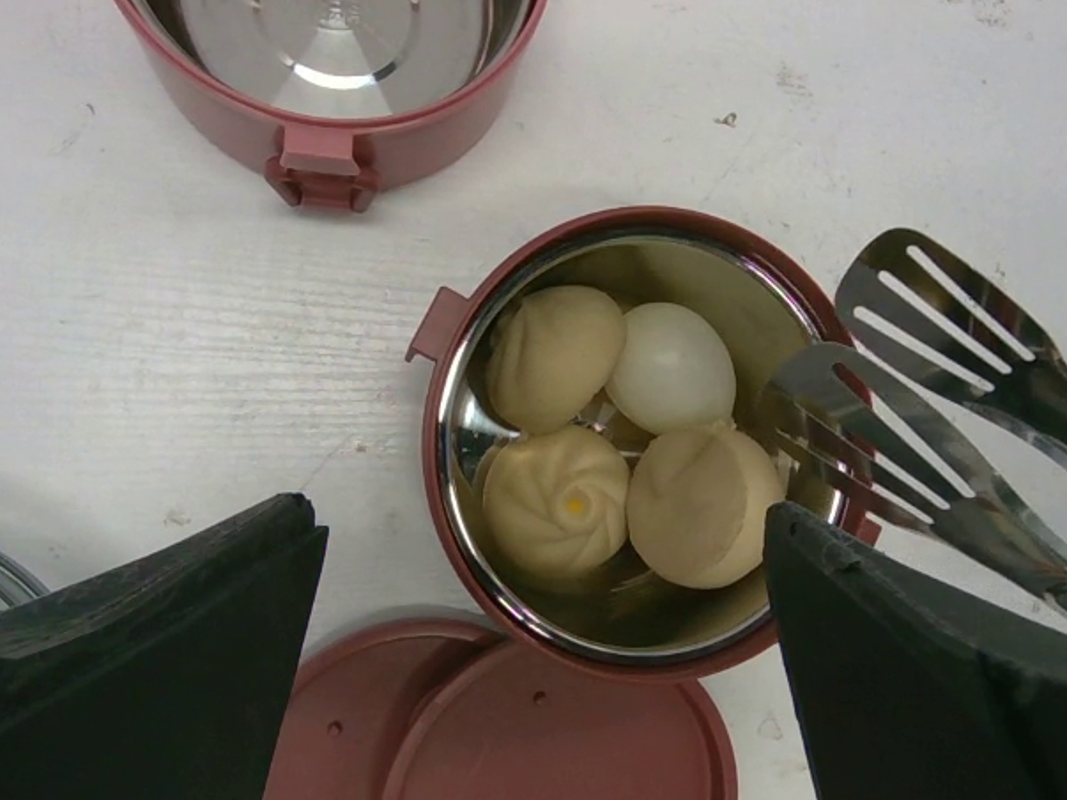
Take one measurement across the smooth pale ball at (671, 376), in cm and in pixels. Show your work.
Actual span: about 4.7 cm
Opposite edges: (671, 303), (671, 429)
Apparent span = 429 - 303 = 126 px
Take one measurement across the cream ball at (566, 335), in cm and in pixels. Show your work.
Actual span: about 5.8 cm
Opposite edges: (498, 415), (604, 292)
Apparent span = sqrt((604 - 498)^2 + (415 - 292)^2) = 162 px
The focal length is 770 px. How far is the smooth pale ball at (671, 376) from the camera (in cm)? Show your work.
Distance from the camera = focal length * actual span / apparent span = 770 * 4.7 / 126 = 28.7 cm
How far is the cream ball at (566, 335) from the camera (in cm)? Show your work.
Distance from the camera = focal length * actual span / apparent span = 770 * 5.8 / 162 = 27.6 cm
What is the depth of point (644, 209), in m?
0.230
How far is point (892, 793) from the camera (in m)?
0.089
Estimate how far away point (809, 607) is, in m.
0.120
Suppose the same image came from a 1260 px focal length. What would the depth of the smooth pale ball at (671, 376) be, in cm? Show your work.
Distance from the camera = focal length * actual span / apparent span = 1260 * 4.7 / 126 = 47.0 cm
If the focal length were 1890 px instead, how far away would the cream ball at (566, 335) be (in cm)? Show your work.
Distance from the camera = focal length * actual span / apparent span = 1890 * 5.8 / 162 = 67.7 cm
